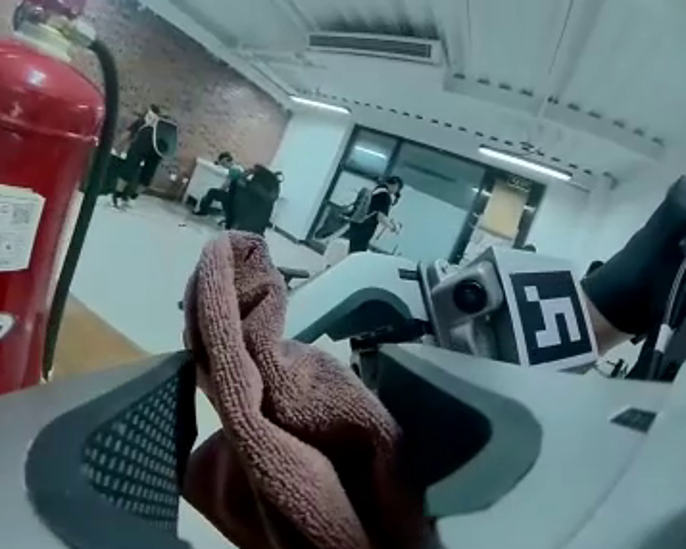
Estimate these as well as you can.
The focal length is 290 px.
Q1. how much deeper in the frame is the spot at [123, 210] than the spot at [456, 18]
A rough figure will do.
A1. Approximately 0.9 m.

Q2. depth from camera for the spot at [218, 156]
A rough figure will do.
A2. Close to 4.3 m.

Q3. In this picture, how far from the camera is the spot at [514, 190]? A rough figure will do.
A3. Somewhere near 4.4 m.

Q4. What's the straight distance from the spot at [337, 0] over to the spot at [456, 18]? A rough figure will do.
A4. My estimate is 1.2 m.

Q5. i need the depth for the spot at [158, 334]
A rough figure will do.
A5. Somewhere near 1.5 m.

